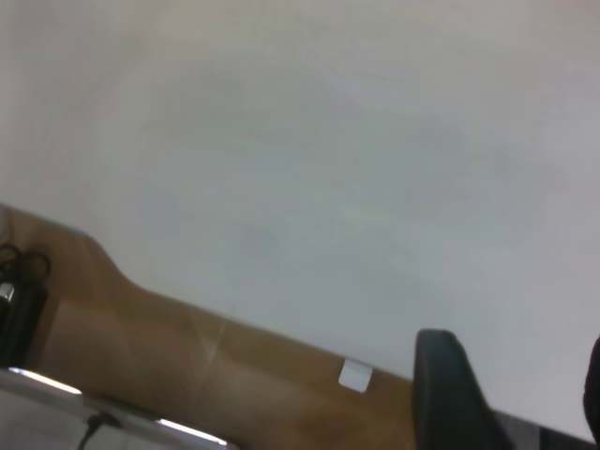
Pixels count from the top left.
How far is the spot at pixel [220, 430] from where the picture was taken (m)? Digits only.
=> 1.274
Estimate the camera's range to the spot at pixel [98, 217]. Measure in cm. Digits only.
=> 41.1
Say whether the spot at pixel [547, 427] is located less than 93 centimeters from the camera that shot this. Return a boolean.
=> true
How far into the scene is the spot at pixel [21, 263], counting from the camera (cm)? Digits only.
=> 132.8
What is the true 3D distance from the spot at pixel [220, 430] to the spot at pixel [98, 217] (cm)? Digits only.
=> 97.6
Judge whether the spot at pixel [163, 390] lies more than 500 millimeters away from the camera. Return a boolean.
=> true
